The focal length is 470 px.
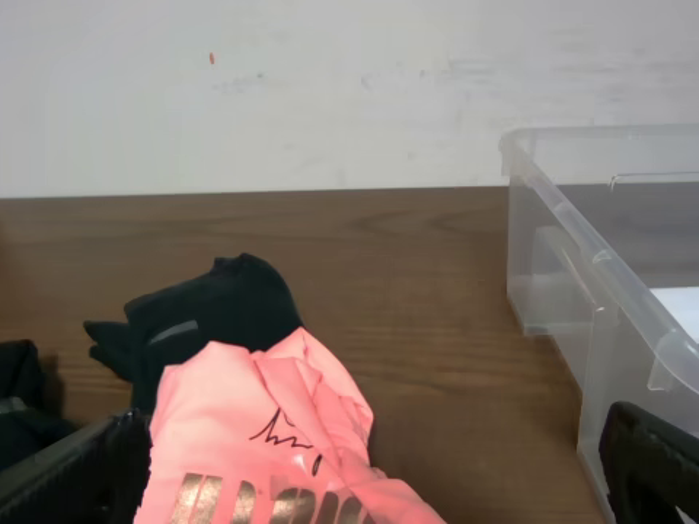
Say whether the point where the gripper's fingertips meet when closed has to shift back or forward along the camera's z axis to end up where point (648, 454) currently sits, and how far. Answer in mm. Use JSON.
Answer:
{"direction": "back", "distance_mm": 19}

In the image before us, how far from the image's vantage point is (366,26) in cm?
52.3

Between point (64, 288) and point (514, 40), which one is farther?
point (514, 40)

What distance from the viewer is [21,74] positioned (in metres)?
0.576

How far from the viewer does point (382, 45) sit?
20.92 inches

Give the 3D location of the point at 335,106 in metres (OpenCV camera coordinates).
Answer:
(-0.016, -0.186, 0.569)

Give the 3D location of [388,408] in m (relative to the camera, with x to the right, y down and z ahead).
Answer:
(0.026, 0.096, 0.310)

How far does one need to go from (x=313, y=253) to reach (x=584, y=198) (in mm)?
256

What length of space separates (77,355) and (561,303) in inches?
14.13

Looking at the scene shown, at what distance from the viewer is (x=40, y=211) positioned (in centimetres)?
61.3

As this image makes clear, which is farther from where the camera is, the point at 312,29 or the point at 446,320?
the point at 312,29

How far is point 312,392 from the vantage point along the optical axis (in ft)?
0.859

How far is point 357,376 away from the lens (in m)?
0.336

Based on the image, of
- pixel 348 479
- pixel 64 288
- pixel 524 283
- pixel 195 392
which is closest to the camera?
pixel 348 479

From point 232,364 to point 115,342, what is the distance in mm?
163

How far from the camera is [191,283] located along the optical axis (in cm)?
41.3

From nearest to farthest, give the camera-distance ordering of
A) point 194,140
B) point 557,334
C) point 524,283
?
1. point 557,334
2. point 524,283
3. point 194,140

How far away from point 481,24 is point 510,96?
0.291 feet

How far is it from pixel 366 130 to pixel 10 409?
0.449m

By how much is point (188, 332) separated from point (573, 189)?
1.031ft

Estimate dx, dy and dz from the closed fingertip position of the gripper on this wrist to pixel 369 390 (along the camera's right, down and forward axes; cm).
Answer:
(1.2, 5.5, 22.9)

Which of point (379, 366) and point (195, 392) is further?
point (379, 366)

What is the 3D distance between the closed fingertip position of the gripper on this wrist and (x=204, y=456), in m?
0.163

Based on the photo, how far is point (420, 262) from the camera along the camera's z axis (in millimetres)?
461

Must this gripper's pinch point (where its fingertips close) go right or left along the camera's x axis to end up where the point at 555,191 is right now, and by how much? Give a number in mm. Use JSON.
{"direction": "right", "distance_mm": 113}

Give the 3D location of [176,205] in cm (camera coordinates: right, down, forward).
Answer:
(-21.7, -7.1, 60.4)

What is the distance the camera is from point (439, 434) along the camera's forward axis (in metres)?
0.291
